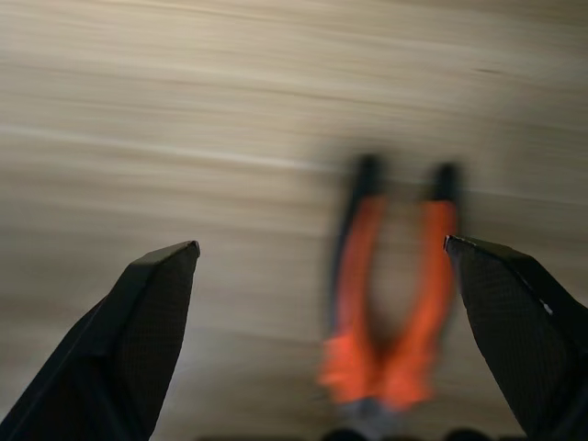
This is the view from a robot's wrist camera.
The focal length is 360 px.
Q: Tell me how far it is between the point at (184, 294) and the point at (267, 20). (in centimetres)
A: roughly 14.5 cm
Q: nearer the camera? the point at (184, 294) or the point at (267, 20)
A: the point at (184, 294)
Q: Depth reading at the point at (389, 150) (centimetres)?
A: roughly 17.0 cm
Q: please estimate depth for the point at (310, 308)
(in centimetres)
A: roughly 16.4 cm
